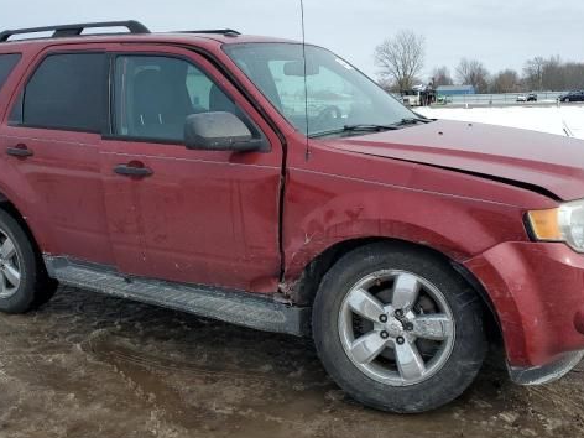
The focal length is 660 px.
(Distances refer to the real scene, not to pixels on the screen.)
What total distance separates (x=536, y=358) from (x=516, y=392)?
1.93ft

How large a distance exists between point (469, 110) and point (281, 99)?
34104mm

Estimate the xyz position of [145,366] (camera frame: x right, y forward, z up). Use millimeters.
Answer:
(-857, 3833, -864)

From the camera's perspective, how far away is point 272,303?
3.53 m

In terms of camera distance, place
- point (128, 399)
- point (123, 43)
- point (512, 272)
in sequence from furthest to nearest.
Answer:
point (123, 43) > point (128, 399) > point (512, 272)

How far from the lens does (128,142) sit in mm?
3892

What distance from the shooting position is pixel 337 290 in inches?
128

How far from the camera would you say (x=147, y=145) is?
3.81 m

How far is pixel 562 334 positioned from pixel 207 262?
186 cm

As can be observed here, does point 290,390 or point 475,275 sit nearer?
point 475,275

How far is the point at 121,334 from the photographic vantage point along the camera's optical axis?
4.36 m

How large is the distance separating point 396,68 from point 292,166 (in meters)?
79.6

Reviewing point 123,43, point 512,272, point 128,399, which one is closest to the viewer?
point 512,272

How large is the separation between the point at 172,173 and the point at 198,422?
4.46 feet

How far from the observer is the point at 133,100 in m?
4.01

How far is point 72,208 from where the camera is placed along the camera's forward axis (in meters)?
4.22

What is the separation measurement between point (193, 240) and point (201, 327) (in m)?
0.99

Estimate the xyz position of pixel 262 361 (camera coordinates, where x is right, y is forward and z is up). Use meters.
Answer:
(-0.17, 3.89, -0.84)

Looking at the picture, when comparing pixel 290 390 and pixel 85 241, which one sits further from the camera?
pixel 85 241

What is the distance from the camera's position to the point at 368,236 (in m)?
3.14

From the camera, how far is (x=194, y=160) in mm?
3605

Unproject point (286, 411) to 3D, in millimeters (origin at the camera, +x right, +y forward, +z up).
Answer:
(-28, 3266, -957)
